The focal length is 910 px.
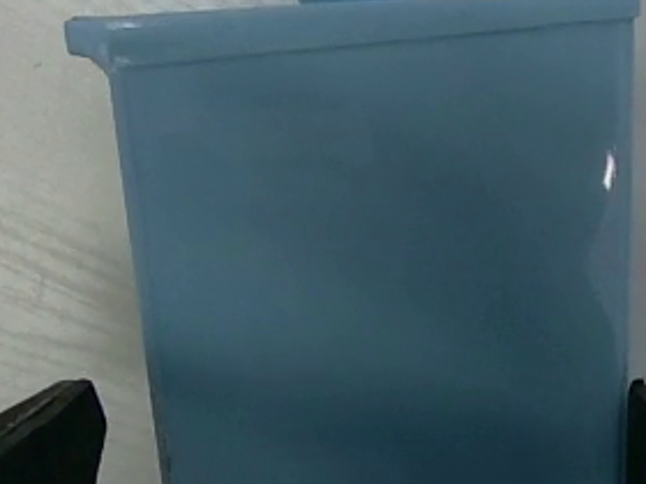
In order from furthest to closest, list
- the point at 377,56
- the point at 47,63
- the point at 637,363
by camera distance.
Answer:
the point at 637,363 > the point at 47,63 > the point at 377,56

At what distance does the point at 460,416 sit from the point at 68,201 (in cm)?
10.0

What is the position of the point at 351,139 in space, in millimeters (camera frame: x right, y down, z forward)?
(4, -14, 126)

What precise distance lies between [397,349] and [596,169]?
1.54 inches

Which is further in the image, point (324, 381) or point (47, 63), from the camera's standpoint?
point (47, 63)

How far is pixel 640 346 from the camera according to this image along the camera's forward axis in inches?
8.18

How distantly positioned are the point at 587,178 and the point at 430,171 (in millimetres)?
24

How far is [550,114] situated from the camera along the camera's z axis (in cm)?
12.9

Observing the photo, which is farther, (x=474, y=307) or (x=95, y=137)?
(x=95, y=137)

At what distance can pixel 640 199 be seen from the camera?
0.200 meters

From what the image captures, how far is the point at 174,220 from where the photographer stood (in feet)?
0.410

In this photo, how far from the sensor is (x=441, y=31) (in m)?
0.124

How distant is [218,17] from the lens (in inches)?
4.74

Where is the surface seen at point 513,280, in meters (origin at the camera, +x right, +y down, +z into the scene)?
(0.028, 0.006, 0.133)

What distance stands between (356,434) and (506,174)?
0.145 ft

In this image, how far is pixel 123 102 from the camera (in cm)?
12.1

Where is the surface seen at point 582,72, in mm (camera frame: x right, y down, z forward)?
(37, -24, 129)

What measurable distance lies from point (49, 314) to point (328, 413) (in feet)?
0.292

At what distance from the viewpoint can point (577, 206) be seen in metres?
0.133

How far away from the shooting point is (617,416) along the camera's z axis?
0.461 feet

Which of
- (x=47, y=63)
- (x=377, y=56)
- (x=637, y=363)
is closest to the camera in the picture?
(x=377, y=56)

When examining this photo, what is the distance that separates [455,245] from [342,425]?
3.1 centimetres

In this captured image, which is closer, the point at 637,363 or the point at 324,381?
the point at 324,381
